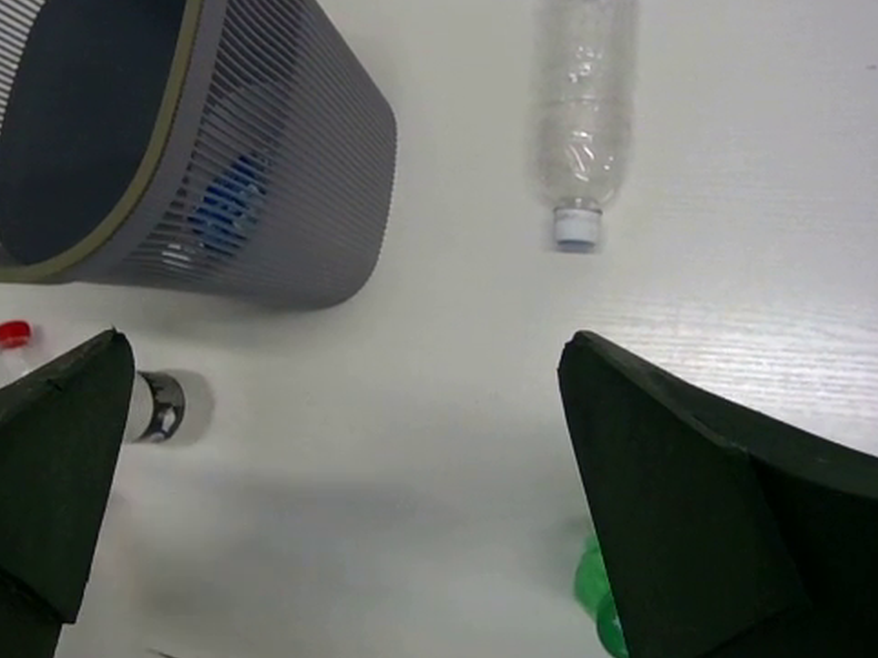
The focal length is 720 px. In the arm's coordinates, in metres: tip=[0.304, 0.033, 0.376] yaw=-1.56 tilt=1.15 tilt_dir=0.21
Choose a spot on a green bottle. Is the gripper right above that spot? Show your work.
Green bottle: pixel (591, 586)
Spot straight below the gripper: (581, 399)
Offset right in the picture ≈ 0.010 m
Offset up in the picture ≈ -0.099 m
Picture right, in the arm's axes = (cos(yaw), sin(yaw)) = (cos(-1.56), sin(-1.56)) = (0.011, -1.000)
Picture up, in the arm's axes = (-sin(yaw), cos(yaw)) = (1.000, 0.011)
Move = offset right × picture right + offset up × picture up = 0.010 × (0.011, -1.000) + (-0.099) × (1.000, 0.011) = (-0.099, -0.011) m
Goal = tip + move = (0.304, 0.033) + (-0.099, -0.011) = (0.205, 0.022) m
Distance to move = √((-0.099)² + (-0.011)²) = 0.100 m
Lined up (within 0.02 m)? 0.100 ≥ 0.02, so no
